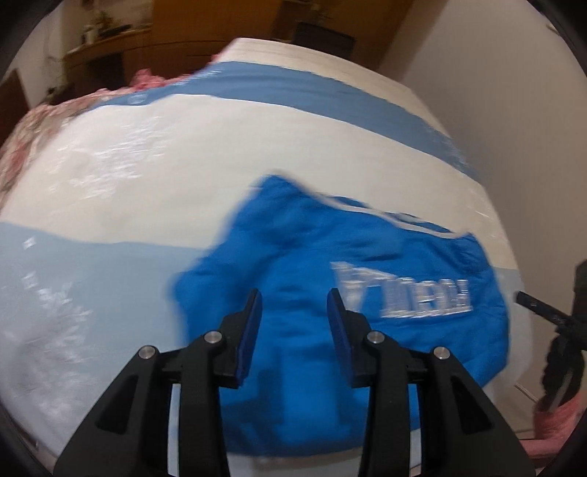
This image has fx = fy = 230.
What's the camera's distance to the bed seen at (154, 154) in cm? Just the number. Answer: 28.1
Can you tell how far the blue jacket seen at (305, 279) is from the camera in cm? Just the number. Answer: 21.0
How far is the spot at pixel (107, 286) from me, looking through this camera in cm? Just the number. Answer: 18.3
Which one is closer to the lens, the spot at pixel (330, 220) or the spot at pixel (326, 185), in this image? Answer: spot at pixel (330, 220)
Compare the depth of the spot at pixel (130, 167) and the spot at pixel (368, 354); which is closer to the camera? Answer: spot at pixel (368, 354)
closer to camera: the spot at pixel (401, 207) or the spot at pixel (299, 348)? Answer: spot at pixel (299, 348)
Using depth, how far is the bed seen at (154, 154) from the spot at pixel (299, 348) in cm? Just the number. Answer: 33.2
